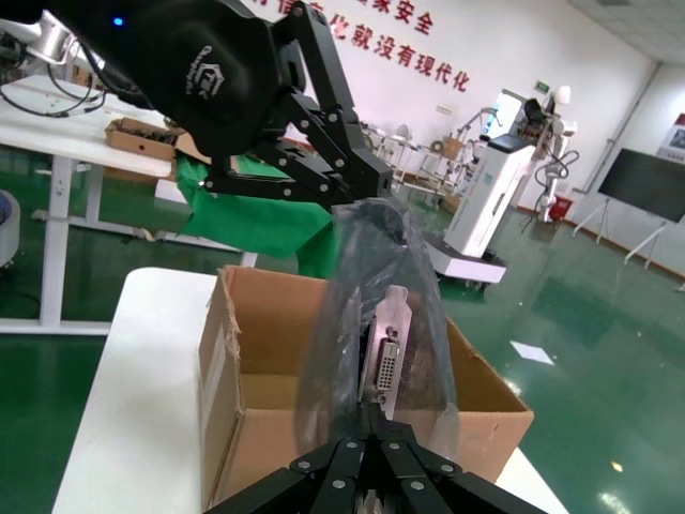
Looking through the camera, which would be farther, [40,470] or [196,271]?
[196,271]

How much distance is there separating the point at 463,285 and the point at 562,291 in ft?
4.474

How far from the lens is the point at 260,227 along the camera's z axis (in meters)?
1.421

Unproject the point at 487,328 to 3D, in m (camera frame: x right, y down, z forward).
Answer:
(0.938, 0.450, 2.750)

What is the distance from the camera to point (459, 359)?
1.788 ft

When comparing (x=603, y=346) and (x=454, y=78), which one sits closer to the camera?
(x=603, y=346)

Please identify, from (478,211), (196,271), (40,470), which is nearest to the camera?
(40,470)

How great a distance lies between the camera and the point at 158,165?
1.342 m

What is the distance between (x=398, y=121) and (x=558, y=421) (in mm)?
4941

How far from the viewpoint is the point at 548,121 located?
2817mm

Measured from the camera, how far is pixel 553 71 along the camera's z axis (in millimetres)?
6014

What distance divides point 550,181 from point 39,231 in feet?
10.239

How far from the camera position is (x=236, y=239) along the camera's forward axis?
4.654 ft

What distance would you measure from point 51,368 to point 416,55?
19.171ft

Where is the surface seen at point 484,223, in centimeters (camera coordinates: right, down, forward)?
(100.5, -26.3, 301.7)

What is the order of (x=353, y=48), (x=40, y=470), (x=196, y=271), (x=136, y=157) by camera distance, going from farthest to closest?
(x=353, y=48) → (x=196, y=271) → (x=136, y=157) → (x=40, y=470)

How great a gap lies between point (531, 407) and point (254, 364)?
75.66 inches

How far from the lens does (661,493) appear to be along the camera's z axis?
5.933ft

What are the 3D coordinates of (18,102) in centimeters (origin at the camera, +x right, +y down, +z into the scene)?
(-108.2, -52.3, 137.5)

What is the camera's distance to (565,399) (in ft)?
7.391

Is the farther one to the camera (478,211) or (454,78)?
(454,78)

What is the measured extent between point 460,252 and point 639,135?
487.8 cm

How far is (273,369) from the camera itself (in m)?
0.598
